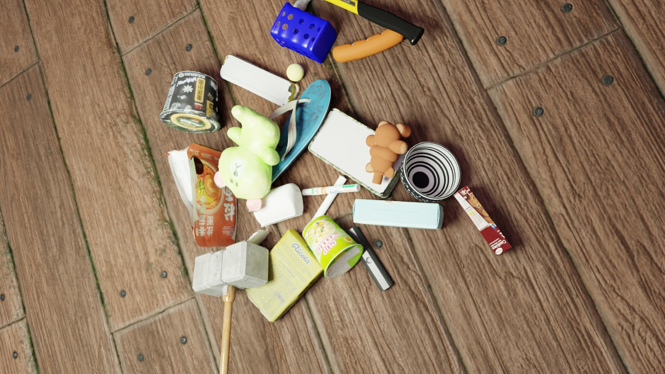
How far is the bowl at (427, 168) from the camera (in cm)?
96.0
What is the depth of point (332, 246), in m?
0.953
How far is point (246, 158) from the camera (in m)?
0.969
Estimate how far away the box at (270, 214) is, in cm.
106.3
